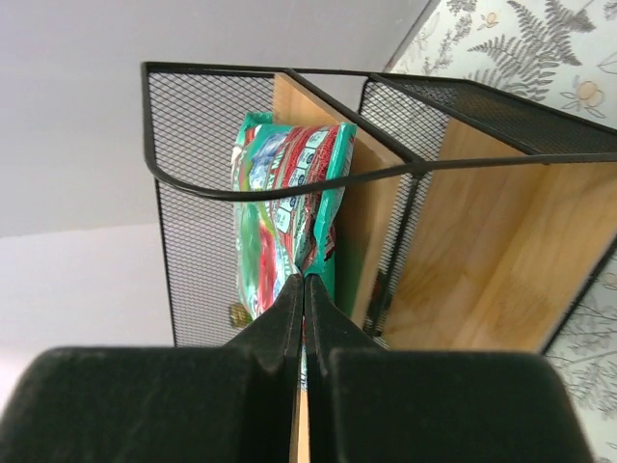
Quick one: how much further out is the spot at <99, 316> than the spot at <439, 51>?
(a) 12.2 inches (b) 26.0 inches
a
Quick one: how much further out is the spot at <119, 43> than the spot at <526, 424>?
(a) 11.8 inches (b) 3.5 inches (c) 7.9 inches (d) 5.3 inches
a
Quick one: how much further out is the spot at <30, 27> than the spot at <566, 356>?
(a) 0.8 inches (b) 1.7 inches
b
